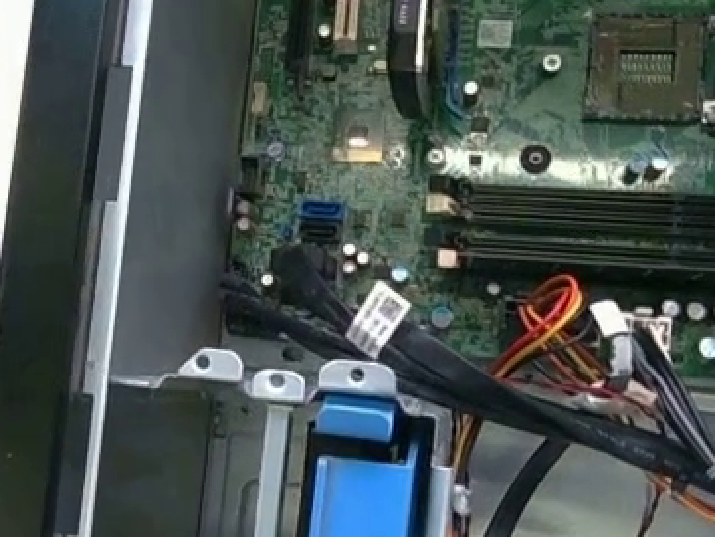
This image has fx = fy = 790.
From where the picture was taken, the point at (666,436) is about 0.257 m away.
Depth-wise, of the point at (650,345) and the point at (56,262), the nearer is the point at (56,262).
Seen from the camera, the point at (632,383) lies at a depth of 0.254 m.
